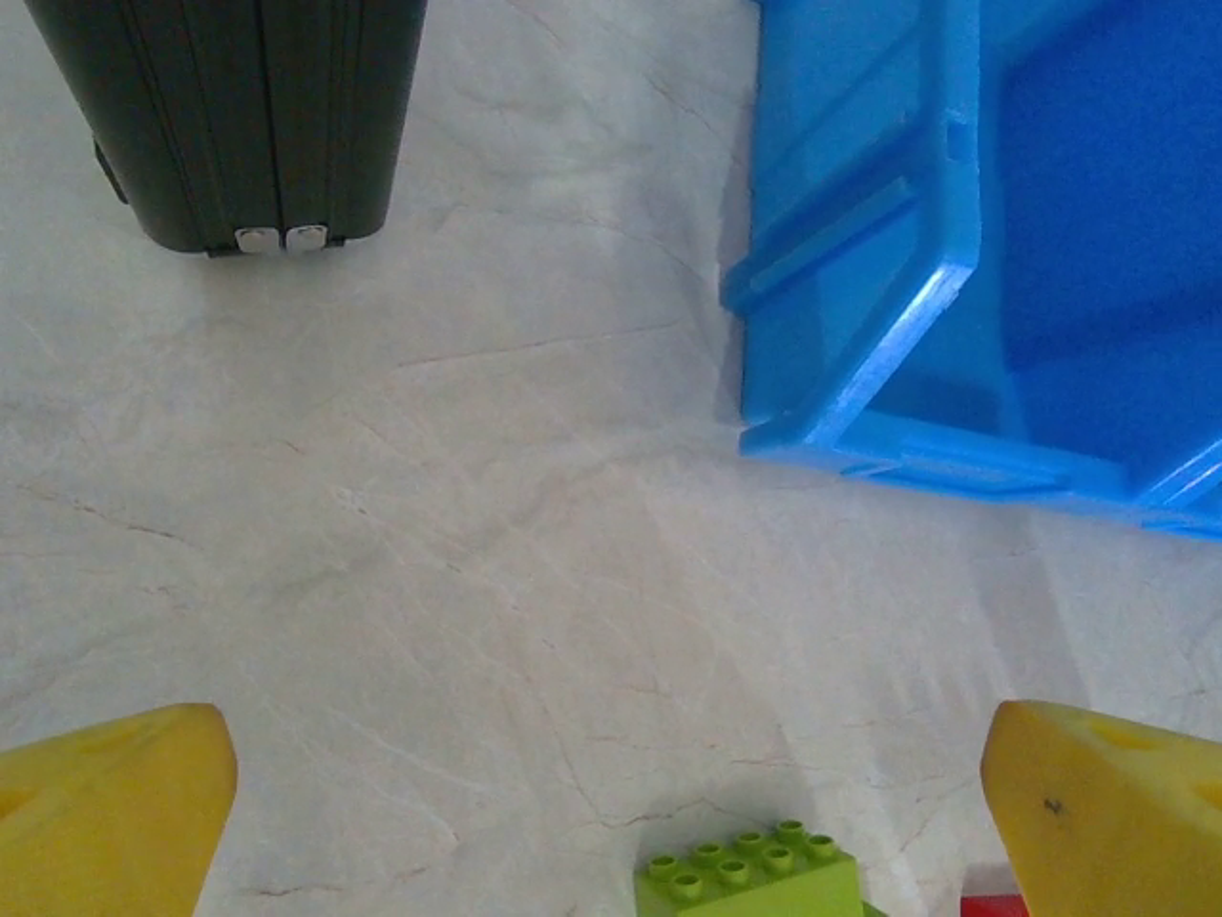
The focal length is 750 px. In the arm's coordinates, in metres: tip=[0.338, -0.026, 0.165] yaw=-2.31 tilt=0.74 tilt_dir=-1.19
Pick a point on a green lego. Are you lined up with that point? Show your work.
Green lego: at (749, 881)
Going straight down, the gripper lands at: (424, 667)
Error right in the image ~ 0.095 m
Error up in the image ~ -0.065 m
Image right, in the arm's axes = (cos(yaw), sin(yaw)) = (cos(-2.31), sin(-2.31)) = (-0.674, -0.739)
Image up, in the arm's axes = (-sin(yaw), cos(yaw)) = (0.739, -0.674)
Move = error right * image right + error up * image up = 0.095 * (-0.674, -0.739) + (-0.065) * (0.739, -0.674) = (-0.112, -0.026) m
New position = tip + move = (0.338, -0.026) + (-0.112, -0.026) = (0.226, -0.052) m
Length of the move = sqrt((-0.112)**2 + (-0.026)**2) = 0.115 m
Lined up (within 0.02 m)? 0.115 >= 0.02, so no
